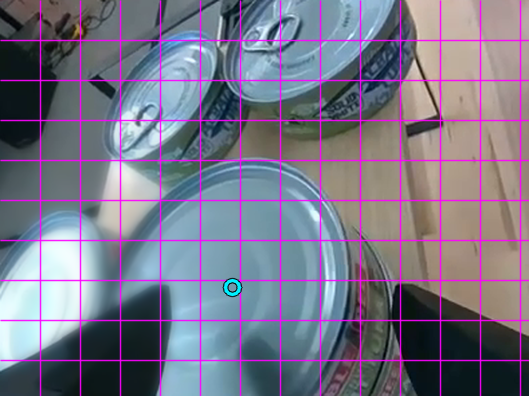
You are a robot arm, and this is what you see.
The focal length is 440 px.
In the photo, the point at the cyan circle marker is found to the left of the gripper.
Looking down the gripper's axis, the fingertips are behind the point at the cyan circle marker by 0.3 inches.
